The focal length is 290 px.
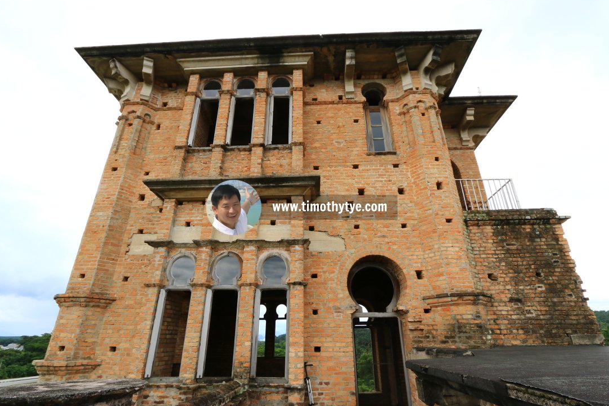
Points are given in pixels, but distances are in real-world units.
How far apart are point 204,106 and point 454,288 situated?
9.08m

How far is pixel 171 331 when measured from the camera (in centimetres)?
711

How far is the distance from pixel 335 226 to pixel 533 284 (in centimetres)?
482

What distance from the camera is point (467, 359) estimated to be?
4570 mm

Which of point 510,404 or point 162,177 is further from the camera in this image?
point 162,177

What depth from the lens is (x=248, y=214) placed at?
7.39m

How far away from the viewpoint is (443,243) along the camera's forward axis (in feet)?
23.0

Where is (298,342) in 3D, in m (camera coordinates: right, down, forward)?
(-0.12, 2.97, 6.09)

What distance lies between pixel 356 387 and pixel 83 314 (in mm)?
6384

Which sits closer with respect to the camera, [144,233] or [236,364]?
[236,364]

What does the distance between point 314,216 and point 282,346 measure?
440 inches

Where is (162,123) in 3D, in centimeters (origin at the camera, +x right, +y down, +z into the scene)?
(-470, -263, 957)

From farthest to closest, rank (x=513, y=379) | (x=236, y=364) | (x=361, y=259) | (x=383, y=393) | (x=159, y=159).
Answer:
(x=383, y=393) > (x=159, y=159) > (x=361, y=259) > (x=236, y=364) > (x=513, y=379)

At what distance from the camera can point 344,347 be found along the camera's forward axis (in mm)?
6359

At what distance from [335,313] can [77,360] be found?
577 cm

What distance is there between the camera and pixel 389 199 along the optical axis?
26.3 feet

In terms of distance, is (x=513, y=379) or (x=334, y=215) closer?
(x=513, y=379)

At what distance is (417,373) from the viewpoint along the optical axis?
4.17 meters

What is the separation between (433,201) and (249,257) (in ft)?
16.1

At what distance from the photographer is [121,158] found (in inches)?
338

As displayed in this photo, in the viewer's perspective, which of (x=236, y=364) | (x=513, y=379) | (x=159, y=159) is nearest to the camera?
(x=513, y=379)

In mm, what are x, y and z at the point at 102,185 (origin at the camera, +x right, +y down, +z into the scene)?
(-5758, -501, 8188)

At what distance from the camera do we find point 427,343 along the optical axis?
642 cm
